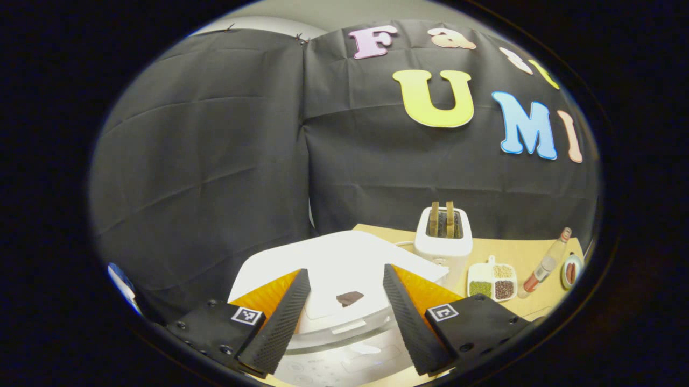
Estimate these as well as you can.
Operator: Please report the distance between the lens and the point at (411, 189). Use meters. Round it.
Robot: Around 0.70 meters.
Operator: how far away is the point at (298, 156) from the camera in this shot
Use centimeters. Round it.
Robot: 89 centimeters from the camera.
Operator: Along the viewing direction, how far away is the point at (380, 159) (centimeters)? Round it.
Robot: 72 centimeters from the camera.
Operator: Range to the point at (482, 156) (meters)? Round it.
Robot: The camera is 0.51 meters from the point at (482, 156).
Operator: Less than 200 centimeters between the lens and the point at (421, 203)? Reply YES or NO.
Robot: YES.
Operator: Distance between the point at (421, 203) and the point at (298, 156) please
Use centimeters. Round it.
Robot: Roughly 68 centimeters.
